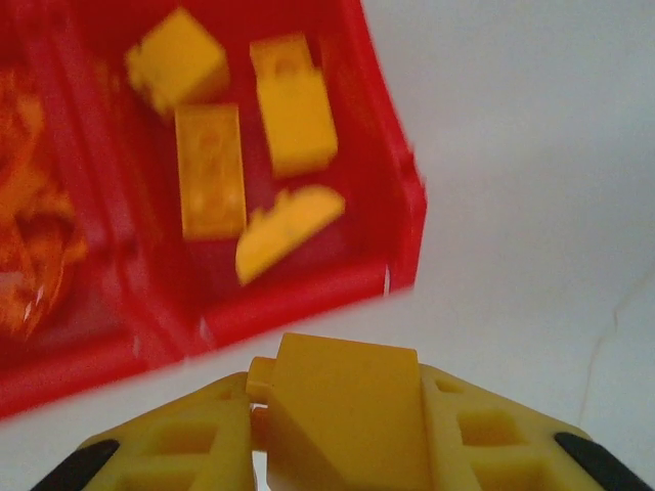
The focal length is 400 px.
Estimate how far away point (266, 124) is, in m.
0.187
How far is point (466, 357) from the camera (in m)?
0.246
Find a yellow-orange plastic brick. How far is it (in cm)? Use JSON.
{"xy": [210, 166], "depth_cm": 20.5}
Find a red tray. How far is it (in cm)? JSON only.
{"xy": [158, 299], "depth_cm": 15.3}
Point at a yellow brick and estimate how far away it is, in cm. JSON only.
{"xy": [176, 65], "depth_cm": 19.5}
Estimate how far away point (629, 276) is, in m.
0.264
